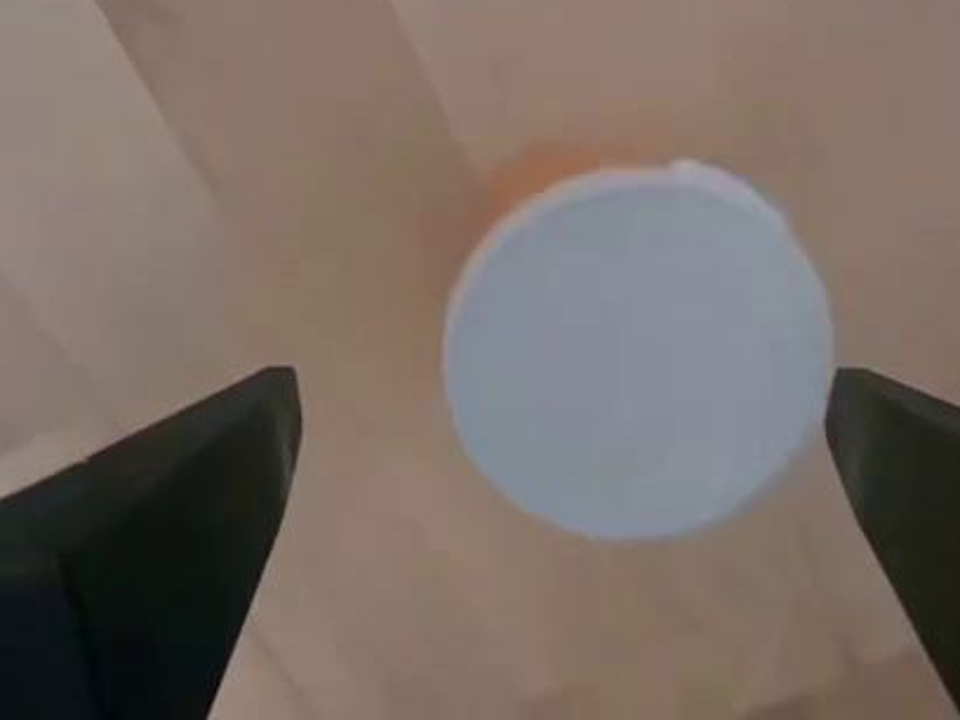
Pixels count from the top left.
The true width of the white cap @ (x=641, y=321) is 4.3 cm.
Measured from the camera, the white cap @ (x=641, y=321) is 8.6 cm away.
